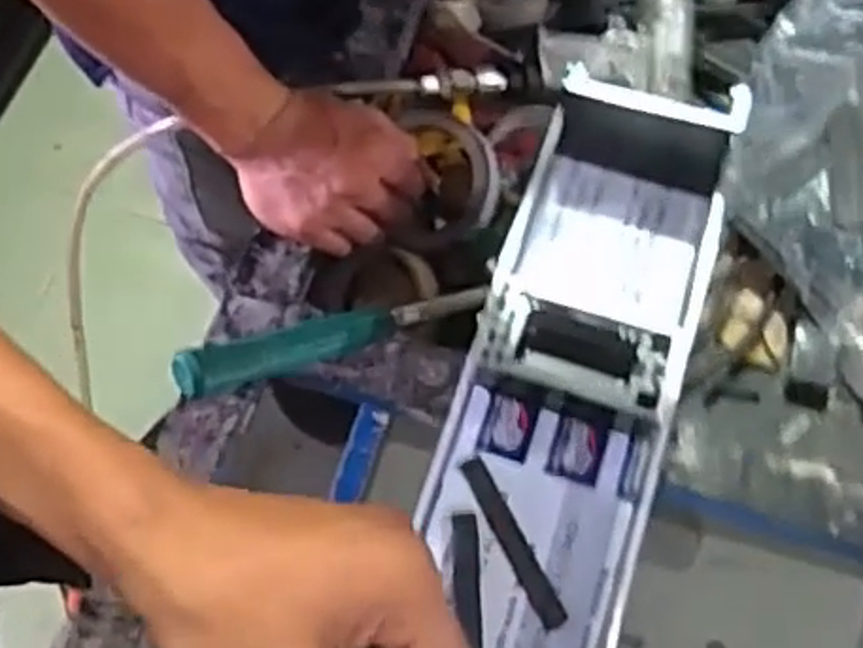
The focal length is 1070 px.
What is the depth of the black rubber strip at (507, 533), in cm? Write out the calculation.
Endpoints: (468, 459), (559, 628)
Actual size ≈ 10.2 cm
Size in the image = √((559 - 468)² + (628 - 459)²) = 192 px
Depth = focal length × actual size / size in the image = 1070 × 10.2 / 192 = 56.8 cm
